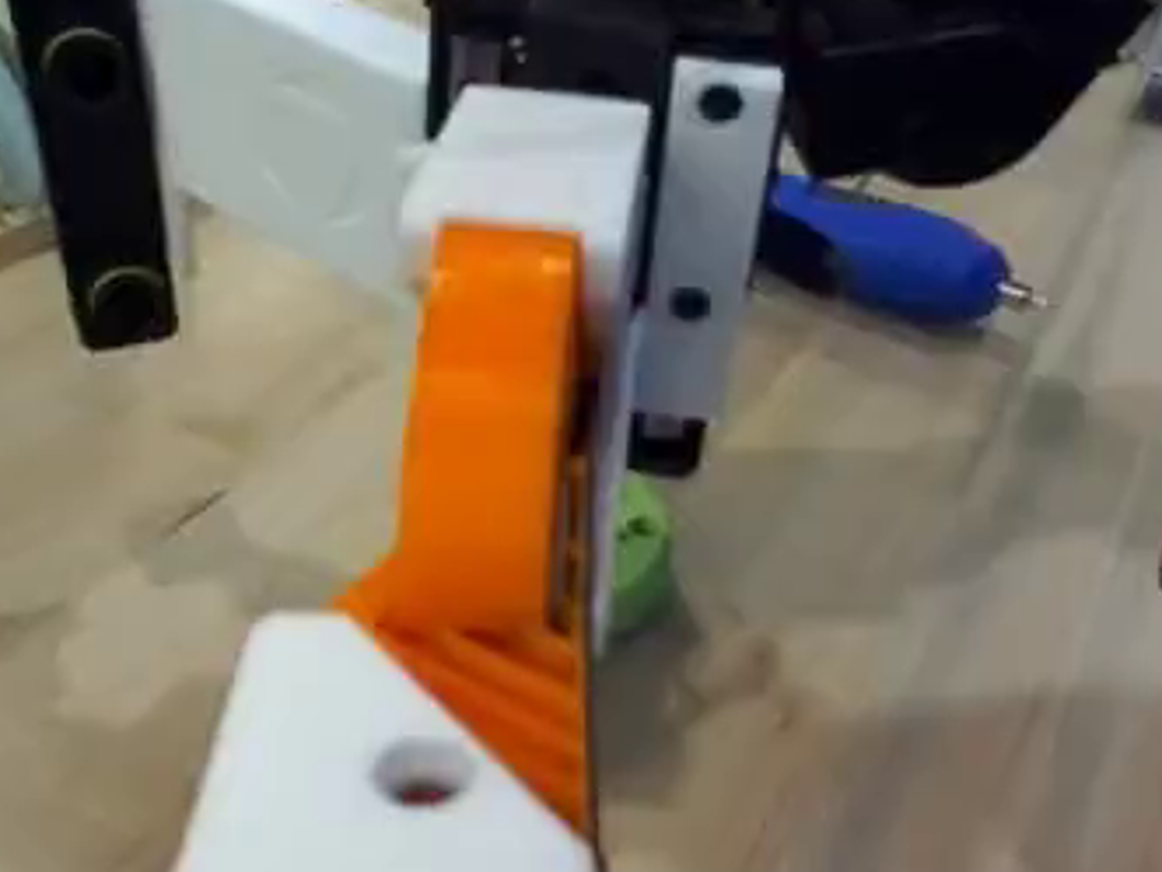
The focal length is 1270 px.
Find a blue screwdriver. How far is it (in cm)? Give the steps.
Position in the image: (852, 246)
Opposite edges: (886, 314), (919, 211)
Size in the image = sqrt((919 - 886)^2 + (314 - 211)^2) = 108 px
True size ≈ 4.7 cm
Depth = focal length * true size / size in the image = 1270 * 4.7 / 108 = 55.3 cm
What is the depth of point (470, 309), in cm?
16.1
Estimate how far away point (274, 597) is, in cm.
40.8
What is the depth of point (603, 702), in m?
0.379
